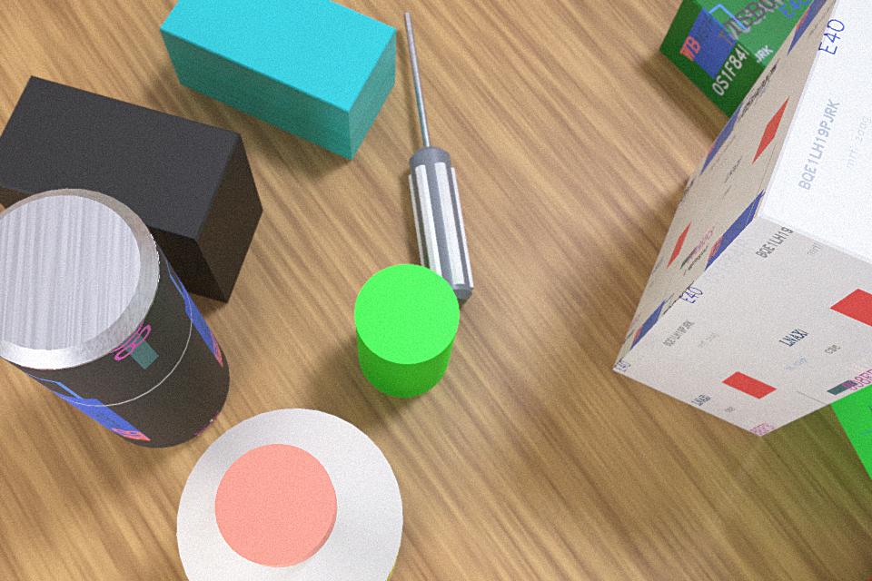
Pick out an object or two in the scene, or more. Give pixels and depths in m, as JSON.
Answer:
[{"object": "screwdriver", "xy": [437, 200], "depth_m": 0.391}, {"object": "cylinder", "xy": [405, 329], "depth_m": 0.334}]

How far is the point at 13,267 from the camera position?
0.251 metres

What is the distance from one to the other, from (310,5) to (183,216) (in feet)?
0.390

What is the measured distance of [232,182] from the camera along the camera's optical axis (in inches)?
13.66

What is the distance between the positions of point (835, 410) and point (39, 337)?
12.18 inches

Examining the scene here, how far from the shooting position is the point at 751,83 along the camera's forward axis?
1.330 ft

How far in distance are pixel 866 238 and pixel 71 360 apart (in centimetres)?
21.0

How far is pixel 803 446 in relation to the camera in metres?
0.384

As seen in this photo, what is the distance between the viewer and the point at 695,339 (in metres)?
0.324

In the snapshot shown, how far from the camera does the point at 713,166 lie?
36.0 centimetres

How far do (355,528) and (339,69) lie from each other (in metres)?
0.202

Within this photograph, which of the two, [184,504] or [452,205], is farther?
[452,205]

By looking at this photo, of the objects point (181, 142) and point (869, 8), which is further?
point (181, 142)

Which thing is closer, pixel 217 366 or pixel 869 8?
pixel 869 8

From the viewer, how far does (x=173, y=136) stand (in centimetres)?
33.8

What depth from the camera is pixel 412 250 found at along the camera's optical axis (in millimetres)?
403

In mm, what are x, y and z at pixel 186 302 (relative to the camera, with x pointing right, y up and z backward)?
(-80, -4, -296)

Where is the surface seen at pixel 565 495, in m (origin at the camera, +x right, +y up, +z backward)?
(0.052, -0.082, -0.372)
